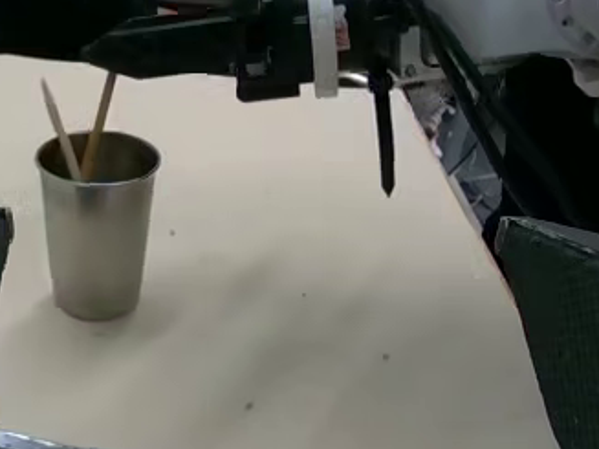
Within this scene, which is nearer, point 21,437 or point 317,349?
point 21,437

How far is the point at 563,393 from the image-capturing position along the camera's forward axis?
9.0cm

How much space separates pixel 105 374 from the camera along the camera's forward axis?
13.36 inches

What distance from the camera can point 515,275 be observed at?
103 mm

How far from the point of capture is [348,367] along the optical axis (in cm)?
37.5

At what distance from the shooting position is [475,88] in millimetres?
315

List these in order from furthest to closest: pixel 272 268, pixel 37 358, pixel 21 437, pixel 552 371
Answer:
pixel 272 268, pixel 37 358, pixel 21 437, pixel 552 371

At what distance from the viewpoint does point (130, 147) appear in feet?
1.219

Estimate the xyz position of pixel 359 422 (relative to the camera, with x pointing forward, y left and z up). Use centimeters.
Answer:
(34.1, -2.6, -9.0)

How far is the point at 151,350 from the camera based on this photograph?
1.186 ft

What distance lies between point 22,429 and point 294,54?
19.8cm

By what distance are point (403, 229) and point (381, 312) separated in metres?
0.099

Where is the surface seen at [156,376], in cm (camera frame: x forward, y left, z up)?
(34.5, 6.9, -7.3)

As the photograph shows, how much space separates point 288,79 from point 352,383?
0.152 metres

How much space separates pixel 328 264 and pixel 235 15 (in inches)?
7.70

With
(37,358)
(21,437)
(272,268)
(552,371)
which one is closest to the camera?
(552,371)

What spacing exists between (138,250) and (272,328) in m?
0.083

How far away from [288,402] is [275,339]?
0.046 meters

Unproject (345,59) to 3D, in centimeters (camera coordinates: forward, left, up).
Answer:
(31.3, -1.9, 7.1)

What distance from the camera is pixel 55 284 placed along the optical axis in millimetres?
370

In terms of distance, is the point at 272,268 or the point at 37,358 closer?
the point at 37,358

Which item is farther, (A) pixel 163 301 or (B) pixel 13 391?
(A) pixel 163 301

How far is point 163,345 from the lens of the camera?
0.366 metres
